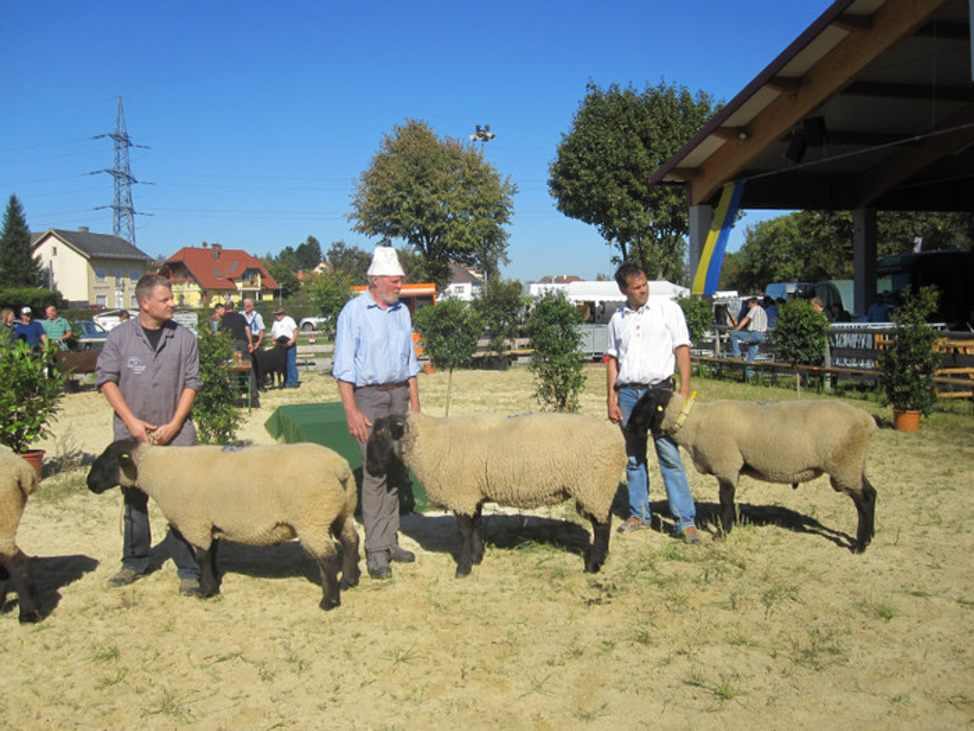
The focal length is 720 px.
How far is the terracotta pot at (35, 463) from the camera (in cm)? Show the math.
Edges: (20, 452), (40, 479)
Actual size ~ 40.2 cm
Size in the image = sqrt((40 - 20)**2 + (479 - 452)**2) = 34 px
Distance from the camera = focal length * actual size / size in the image = 720 * 40.2 / 34 = 851.3 cm
